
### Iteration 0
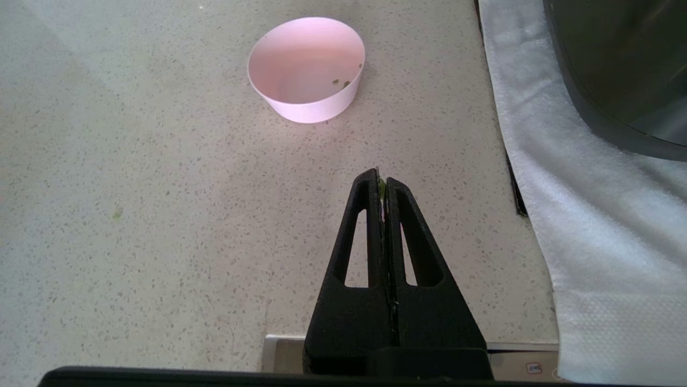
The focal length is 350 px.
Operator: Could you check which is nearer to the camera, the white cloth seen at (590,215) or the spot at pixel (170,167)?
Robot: The white cloth seen at (590,215).
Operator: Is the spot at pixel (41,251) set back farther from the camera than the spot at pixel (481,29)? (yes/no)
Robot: No.
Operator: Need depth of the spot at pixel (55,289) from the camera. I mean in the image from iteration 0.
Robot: Approximately 319 millimetres.
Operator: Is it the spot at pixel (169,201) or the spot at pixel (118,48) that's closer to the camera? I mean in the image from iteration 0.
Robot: The spot at pixel (169,201).

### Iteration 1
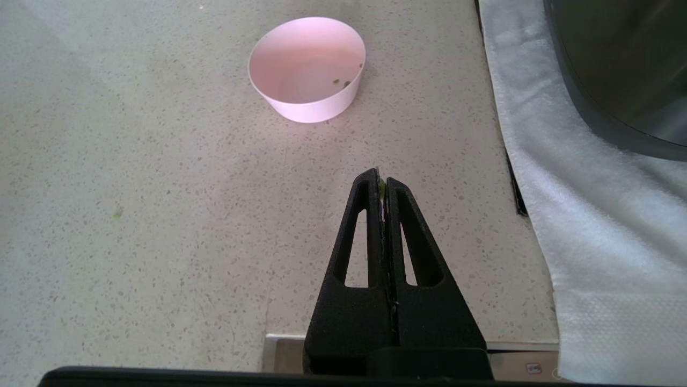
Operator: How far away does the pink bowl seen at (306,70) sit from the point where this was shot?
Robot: Approximately 402 millimetres.

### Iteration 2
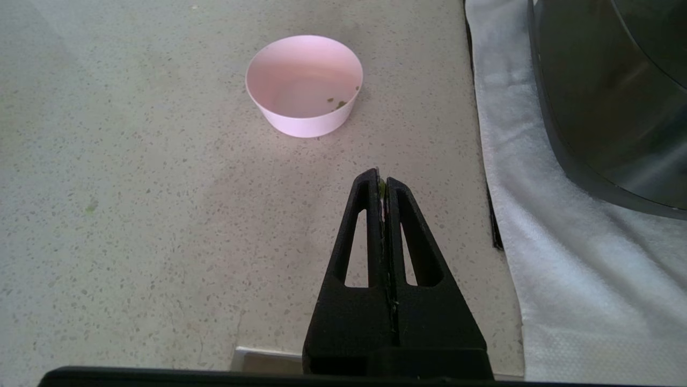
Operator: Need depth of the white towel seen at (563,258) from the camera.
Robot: Approximately 300 millimetres.
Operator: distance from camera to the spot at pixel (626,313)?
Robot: Approximately 278 millimetres.
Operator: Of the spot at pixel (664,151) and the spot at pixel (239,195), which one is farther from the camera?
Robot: The spot at pixel (239,195).
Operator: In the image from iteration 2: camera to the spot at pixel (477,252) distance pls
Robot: Approximately 309 millimetres.
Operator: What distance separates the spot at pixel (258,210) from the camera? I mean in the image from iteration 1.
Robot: Approximately 330 millimetres.
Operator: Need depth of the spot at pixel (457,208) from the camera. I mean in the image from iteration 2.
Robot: Approximately 331 millimetres.
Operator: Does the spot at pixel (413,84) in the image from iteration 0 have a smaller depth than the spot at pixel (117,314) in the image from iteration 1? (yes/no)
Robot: No.
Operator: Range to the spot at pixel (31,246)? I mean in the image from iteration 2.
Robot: Approximately 312 millimetres.
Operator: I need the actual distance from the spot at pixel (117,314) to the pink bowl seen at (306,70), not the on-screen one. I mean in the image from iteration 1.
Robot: Approximately 310 millimetres.
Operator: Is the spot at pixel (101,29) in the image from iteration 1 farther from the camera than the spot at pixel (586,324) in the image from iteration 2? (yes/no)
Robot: Yes.
